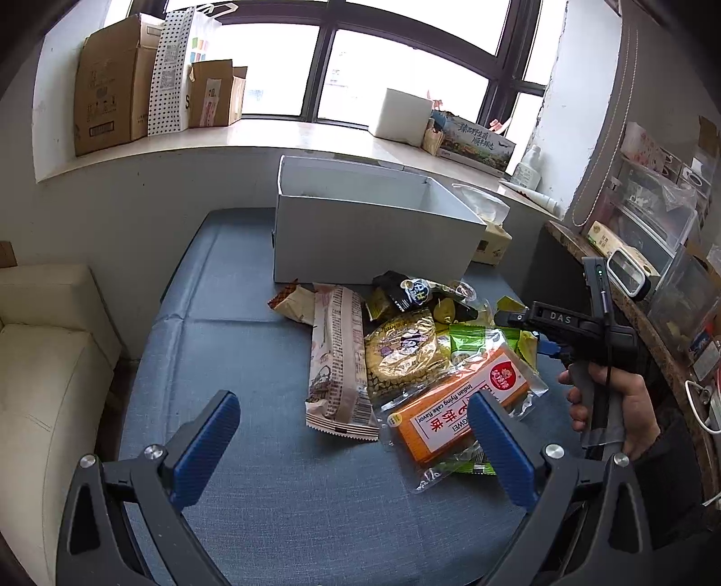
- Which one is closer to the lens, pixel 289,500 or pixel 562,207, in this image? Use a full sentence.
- Of pixel 289,500 and pixel 562,207, the lower depth value goes to pixel 289,500.
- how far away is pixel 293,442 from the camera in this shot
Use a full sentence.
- Along the camera's viewing axis, pixel 293,442 is 212 mm out.
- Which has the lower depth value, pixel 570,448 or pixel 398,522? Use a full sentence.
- Between pixel 570,448 and pixel 398,522, the one that comes first in depth is pixel 398,522.
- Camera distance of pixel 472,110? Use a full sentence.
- By my estimate, pixel 472,110 is 880 mm from the camera.
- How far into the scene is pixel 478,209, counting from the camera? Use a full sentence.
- From where the picture was taken, pixel 478,209 is about 488 mm away.
